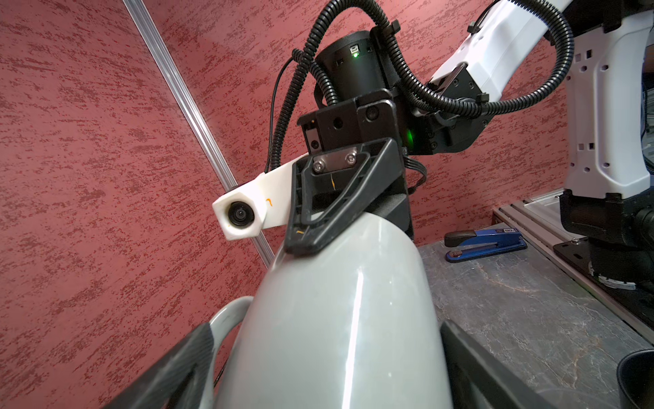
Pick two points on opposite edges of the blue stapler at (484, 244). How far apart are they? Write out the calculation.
True size ≈ 5.6 cm
Edges: (483, 229), (486, 255)
Size in pixels = sqrt((486 - 483)^2 + (255 - 229)^2) = 26 px
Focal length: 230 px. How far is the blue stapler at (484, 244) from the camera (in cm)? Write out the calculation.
Depth = focal length * true size / size in pixels = 230 * 5.6 / 26 = 49.5 cm
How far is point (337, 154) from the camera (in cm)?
13.8
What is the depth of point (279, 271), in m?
0.088
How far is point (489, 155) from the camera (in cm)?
61.3
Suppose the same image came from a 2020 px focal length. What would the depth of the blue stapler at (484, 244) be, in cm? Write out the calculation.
Depth = focal length * true size / size in pixels = 2020 * 5.6 / 26 = 435.1 cm
